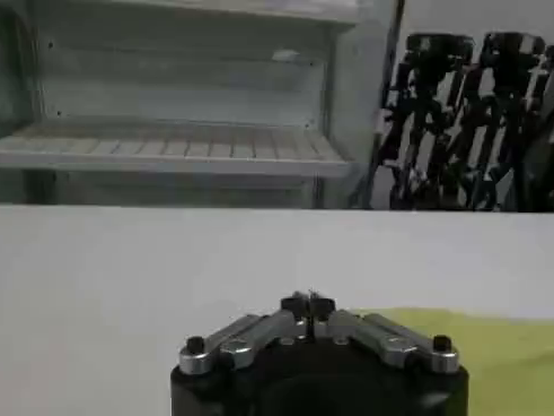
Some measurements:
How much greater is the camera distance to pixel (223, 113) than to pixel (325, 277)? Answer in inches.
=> 35
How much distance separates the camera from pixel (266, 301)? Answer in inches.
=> 13
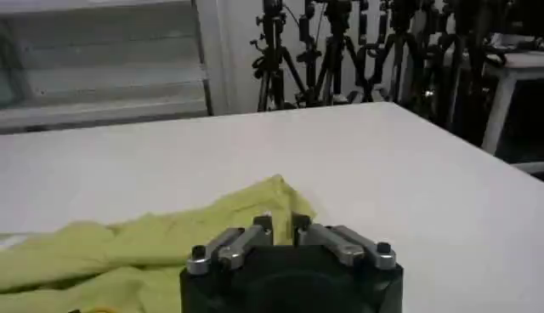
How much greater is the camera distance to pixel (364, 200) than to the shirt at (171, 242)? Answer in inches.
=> 2
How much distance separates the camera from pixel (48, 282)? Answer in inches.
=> 9
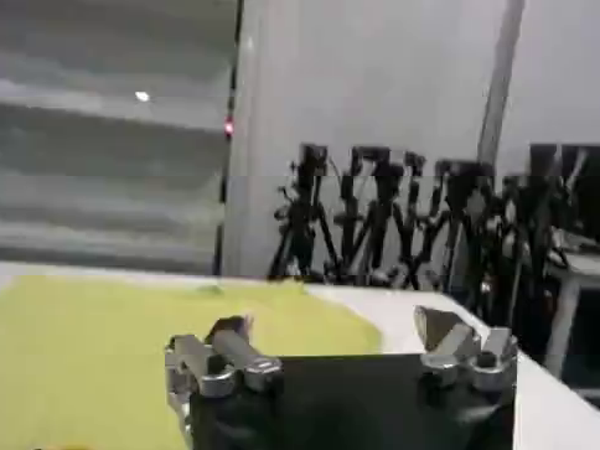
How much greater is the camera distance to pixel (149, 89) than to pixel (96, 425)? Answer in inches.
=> 46
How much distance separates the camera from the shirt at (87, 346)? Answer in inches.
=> 18
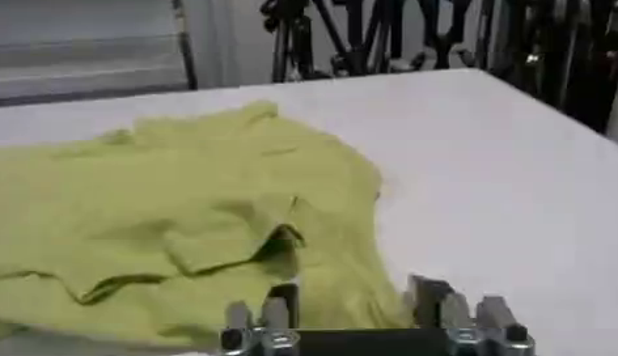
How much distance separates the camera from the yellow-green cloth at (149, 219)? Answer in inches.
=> 11
